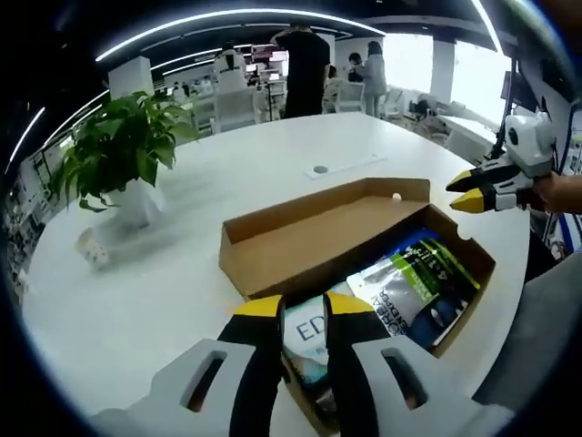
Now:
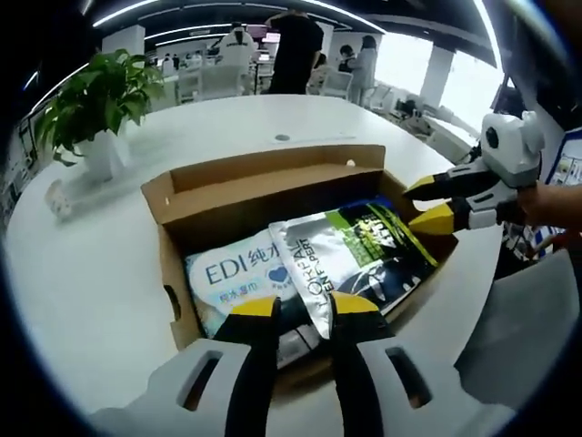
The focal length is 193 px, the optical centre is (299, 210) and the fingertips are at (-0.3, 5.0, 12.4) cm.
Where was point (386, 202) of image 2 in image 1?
[435, 235]
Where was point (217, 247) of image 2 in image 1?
[302, 302]
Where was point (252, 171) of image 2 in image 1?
[303, 214]
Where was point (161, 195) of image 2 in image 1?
[229, 258]
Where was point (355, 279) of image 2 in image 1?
[420, 314]
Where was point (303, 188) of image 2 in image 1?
[370, 239]
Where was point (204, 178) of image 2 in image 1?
[258, 227]
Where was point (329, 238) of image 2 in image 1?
[397, 282]
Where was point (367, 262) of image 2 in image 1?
[429, 297]
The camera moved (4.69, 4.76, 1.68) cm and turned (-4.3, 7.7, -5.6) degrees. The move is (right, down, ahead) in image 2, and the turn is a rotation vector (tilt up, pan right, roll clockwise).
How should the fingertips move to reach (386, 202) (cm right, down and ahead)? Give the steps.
In image 1: (435, 235)
Lens distortion: too large to triangulate
Depth by eye ≈ 25.4 cm
Right of the camera ≈ 12.5 cm
Down from the camera ≈ -1.2 cm
Offset = (right, down, depth) - fingertips = (12.5, -1.2, 25.4) - (-0.3, 5.0, 12.4) = (12.8, -6.2, 13.0) cm
Between the fingers? no
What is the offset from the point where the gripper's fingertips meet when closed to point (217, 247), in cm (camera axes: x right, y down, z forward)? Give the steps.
In image 1: (302, 302)
Lens distortion: too large to triangulate
Depth by eye ≈ 18.5 cm
Right of the camera ≈ -8.4 cm
Down from the camera ≈ 3.8 cm
Offset = (right, down, depth) - fingertips = (-8.4, 3.8, 18.5) - (-0.3, 5.0, 12.4) = (-8.1, -1.2, 6.1) cm
Between the fingers? no
